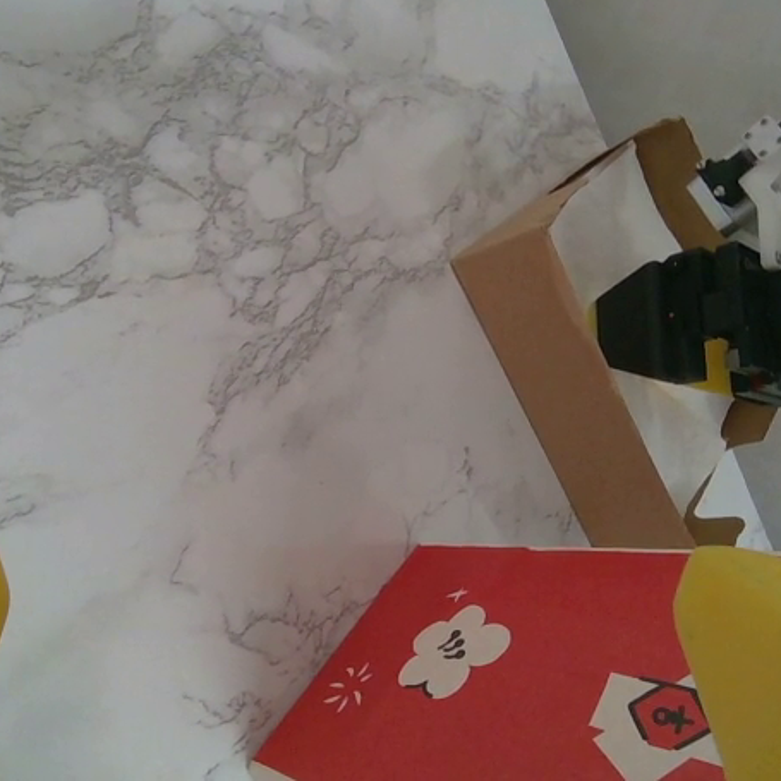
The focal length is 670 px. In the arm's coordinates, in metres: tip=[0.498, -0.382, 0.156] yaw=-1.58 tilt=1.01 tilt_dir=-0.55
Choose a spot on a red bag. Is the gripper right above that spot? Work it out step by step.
Red bag: at (562, 678)
Spot straight below the gripper: (49, 569)
Offset right in the picture ≈ 0.108 m
Offset up in the picture ≈ -0.027 m
Picture right, in the arm's axes = (cos(yaw), sin(yaw)) = (cos(-1.58), sin(-1.58)) = (-0.009, -1.000)
Picture up, in the arm's axes = (-sin(yaw), cos(yaw)) = (1.000, -0.009)
Move = offset right × picture right + offset up × picture up = 0.108 × (-0.009, -1.000) + (-0.027) × (1.000, -0.009) = (-0.028, -0.108) m
Target = tip + move = (0.498, -0.382) + (-0.028, -0.108) = (0.470, -0.490) m
Length of the move = √((-0.028)² + (-0.108)²) = 0.112 m
Lined up (within 0.02 m)? 0.112 ≥ 0.02, so no
